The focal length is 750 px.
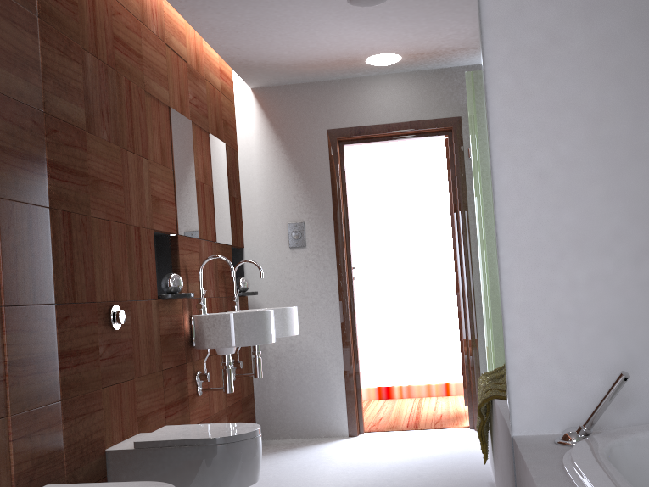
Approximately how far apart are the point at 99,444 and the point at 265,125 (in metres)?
1.16

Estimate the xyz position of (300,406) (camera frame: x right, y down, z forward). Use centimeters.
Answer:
(-7, 51, 234)

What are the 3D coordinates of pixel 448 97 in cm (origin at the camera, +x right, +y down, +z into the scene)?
(38, -45, 233)

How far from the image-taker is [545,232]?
89.8 inches

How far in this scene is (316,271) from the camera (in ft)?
7.75

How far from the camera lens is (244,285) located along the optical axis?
2395mm

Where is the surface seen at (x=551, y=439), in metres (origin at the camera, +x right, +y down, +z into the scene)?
(0.67, 0.58, 2.18)

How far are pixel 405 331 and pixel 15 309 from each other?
1.17 m

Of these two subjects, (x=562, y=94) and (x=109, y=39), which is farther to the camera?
(x=109, y=39)

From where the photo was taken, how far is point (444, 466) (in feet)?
7.43

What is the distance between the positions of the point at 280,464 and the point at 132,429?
496mm

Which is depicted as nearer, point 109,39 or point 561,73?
point 561,73

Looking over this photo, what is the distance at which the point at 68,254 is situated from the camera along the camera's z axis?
2493 mm

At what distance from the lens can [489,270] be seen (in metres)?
2.28

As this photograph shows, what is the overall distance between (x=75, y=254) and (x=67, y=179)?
0.81 feet

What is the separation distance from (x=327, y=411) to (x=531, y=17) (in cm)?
137

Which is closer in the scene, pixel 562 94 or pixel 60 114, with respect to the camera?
pixel 562 94

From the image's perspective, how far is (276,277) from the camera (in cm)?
238

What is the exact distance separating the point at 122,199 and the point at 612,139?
155 centimetres

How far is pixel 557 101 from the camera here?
90.5 inches

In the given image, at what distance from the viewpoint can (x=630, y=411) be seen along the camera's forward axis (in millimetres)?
2211
